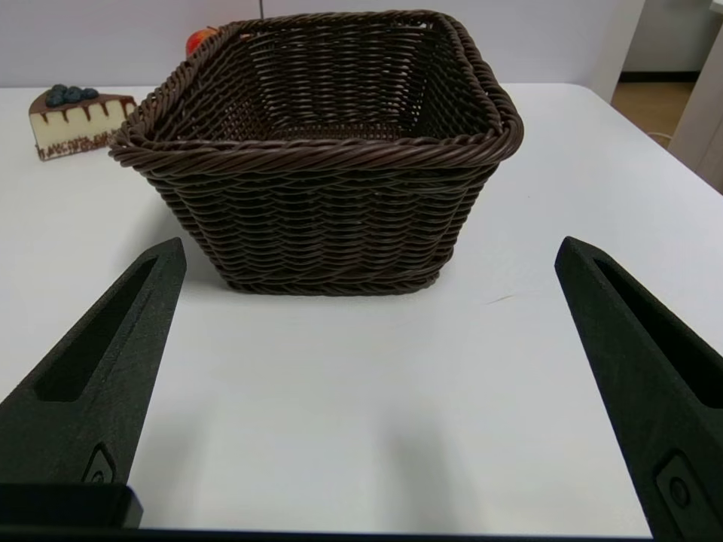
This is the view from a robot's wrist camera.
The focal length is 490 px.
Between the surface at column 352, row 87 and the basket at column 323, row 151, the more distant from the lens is the surface at column 352, row 87.
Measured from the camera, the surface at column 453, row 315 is 28.6 cm away.
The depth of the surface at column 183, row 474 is 20.0 cm.
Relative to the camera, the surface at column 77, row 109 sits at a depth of 42.9 cm.
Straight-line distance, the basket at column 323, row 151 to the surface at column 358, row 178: 2.3 cm.
